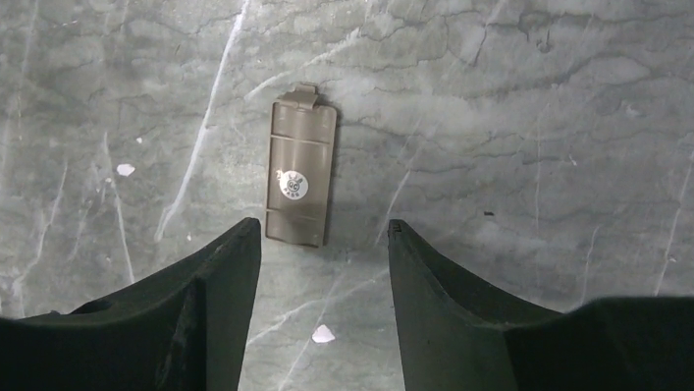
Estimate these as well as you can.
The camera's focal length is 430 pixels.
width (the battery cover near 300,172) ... 24 millimetres.
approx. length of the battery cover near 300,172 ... 61 millimetres.
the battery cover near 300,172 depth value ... 156 millimetres.
